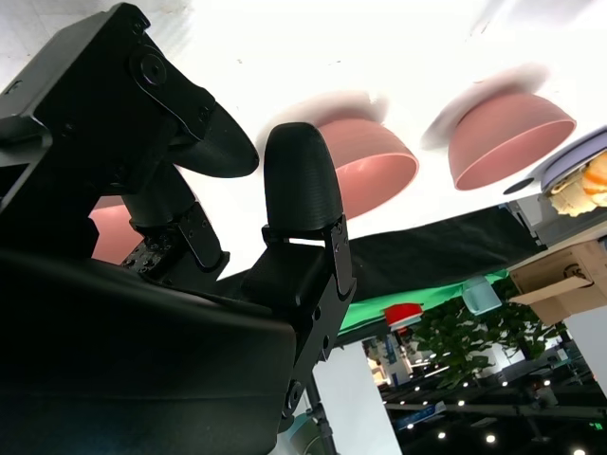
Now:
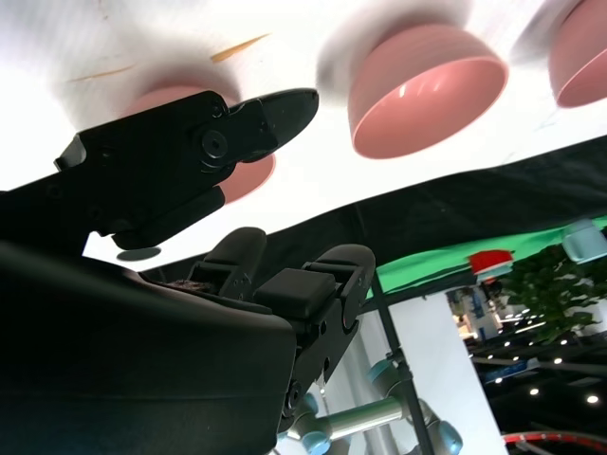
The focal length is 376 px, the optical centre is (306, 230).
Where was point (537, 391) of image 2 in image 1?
[444, 434]
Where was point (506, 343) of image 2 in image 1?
[417, 388]
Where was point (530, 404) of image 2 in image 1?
[438, 448]
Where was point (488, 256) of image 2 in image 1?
[401, 309]
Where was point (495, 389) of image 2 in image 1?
[407, 435]
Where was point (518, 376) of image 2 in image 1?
[427, 421]
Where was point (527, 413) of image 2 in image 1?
out of view
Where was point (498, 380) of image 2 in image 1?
[409, 426]
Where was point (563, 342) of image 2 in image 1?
[465, 385]
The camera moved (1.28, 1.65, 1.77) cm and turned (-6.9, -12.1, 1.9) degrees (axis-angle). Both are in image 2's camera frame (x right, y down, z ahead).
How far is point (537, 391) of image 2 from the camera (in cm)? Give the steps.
Match in image 1: (444, 434)
Lens distortion: small
With the camera's turn undone = (444, 434) rotated by (6.9, 12.1, -1.9) degrees = (538, 391)
Shift in x = 538 - 537 = 1 px, too small to triangulate
Depth by eye ~ 481.3 cm
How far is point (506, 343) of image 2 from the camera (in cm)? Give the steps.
Match in image 1: (417, 388)
Lens distortion: small
With the camera's turn undone = (417, 388) rotated by (6.9, 12.1, -1.9) degrees = (508, 343)
Shift in x = 508 - 506 = 2 px, too small to triangulate
Depth by eye ~ 498.2 cm
